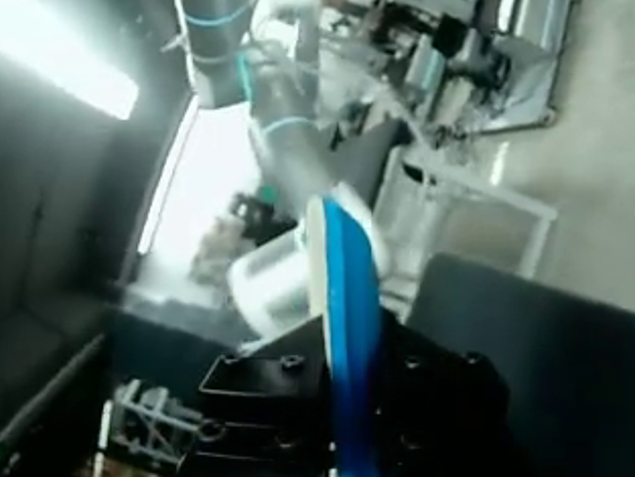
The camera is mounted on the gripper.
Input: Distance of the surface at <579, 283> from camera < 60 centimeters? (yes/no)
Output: no
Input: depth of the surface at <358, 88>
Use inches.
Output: 154.6 inches
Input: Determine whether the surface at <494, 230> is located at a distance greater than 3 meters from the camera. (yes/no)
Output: no
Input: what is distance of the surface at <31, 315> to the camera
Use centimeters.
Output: 354.6 centimeters
